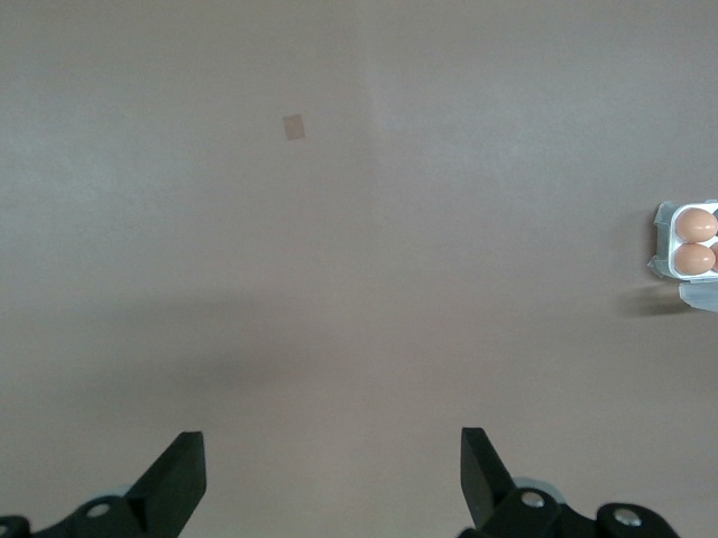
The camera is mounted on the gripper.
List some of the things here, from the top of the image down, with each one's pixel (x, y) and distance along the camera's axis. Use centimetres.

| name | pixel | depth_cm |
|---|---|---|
| brown egg | [693, 224] | 54.3 |
| brown egg | [691, 259] | 55.1 |
| clear plastic egg carton | [700, 290] | 56.3 |

